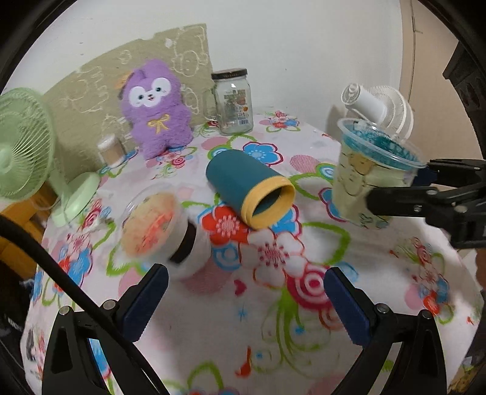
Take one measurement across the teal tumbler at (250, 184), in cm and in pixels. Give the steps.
Physical size ≈ 11.4 cm
Opposite edges: (219, 153), (282, 217)
Apparent size = √((282 - 219)² + (217 - 153)²) = 90 px
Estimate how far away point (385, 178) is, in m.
0.099
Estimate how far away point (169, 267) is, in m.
0.152
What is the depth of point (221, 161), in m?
0.226
